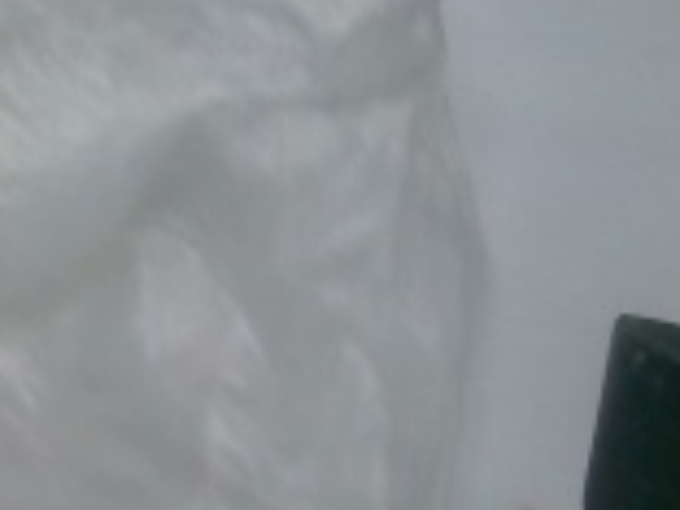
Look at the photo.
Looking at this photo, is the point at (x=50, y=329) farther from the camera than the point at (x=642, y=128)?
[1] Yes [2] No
[2] No

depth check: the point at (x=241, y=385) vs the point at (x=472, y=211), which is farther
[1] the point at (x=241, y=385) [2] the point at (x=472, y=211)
[2] the point at (x=472, y=211)

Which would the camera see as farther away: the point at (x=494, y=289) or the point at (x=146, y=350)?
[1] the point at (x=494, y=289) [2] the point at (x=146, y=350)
[1] the point at (x=494, y=289)

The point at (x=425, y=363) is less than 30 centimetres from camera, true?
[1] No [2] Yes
[2] Yes

